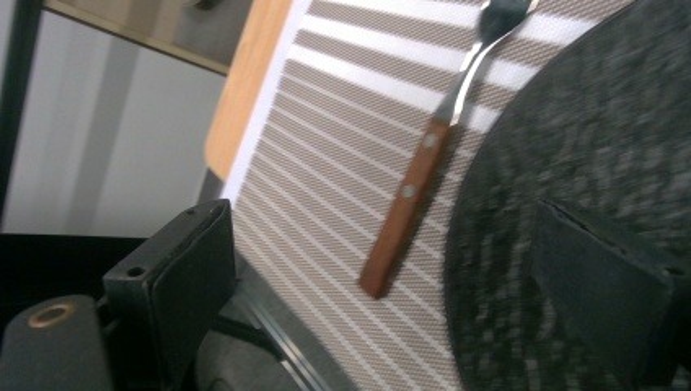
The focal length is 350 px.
How far is the spot at pixel x=162, y=75 from where the picture was taken?
approximately 1145 millimeters
How far is the spot at pixel x=41, y=204 from where the picture was taken?
approximately 1046 millimeters
How far is the spot at pixel x=523, y=290 from where the picture was taken?
approximately 131 millimeters
How far is the spot at pixel x=439, y=232 from where the picture was taken?
approximately 175 millimeters
How far is the spot at pixel x=64, y=158 from where the picture was taken?
approximately 1038 millimeters
How far is the spot at pixel x=343, y=238 from where the picture was taken?
approximately 215 millimeters
